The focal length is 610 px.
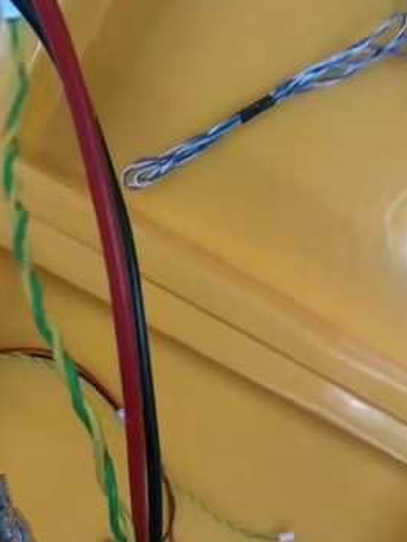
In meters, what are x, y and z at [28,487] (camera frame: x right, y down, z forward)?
(-0.091, 0.112, 0.301)

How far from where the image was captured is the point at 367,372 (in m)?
0.25

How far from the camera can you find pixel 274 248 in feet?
1.01

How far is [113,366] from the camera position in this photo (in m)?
0.30

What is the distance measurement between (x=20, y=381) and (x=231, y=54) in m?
0.18

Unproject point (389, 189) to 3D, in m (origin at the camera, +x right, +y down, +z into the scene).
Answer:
(0.089, -0.038, 0.311)

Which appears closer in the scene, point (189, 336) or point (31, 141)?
point (189, 336)

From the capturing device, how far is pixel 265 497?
1.052ft

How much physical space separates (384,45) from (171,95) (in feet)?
0.33

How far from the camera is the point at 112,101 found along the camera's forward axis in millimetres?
288

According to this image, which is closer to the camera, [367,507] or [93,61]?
[93,61]

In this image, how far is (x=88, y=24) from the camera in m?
0.28

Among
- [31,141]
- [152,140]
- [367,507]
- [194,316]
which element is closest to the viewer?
[194,316]

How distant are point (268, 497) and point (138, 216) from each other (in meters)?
0.16

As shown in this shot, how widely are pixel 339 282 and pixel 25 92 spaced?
0.17 m

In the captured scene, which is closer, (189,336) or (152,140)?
(189,336)

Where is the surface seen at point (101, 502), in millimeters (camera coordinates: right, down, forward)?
(-54, 122, 307)

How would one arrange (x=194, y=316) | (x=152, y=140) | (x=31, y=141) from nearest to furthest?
(x=194, y=316), (x=31, y=141), (x=152, y=140)

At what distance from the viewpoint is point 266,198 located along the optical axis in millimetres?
303

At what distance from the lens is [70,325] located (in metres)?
0.29

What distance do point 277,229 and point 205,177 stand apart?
0.143 ft

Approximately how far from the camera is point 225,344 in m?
0.24

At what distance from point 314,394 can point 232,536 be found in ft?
0.40
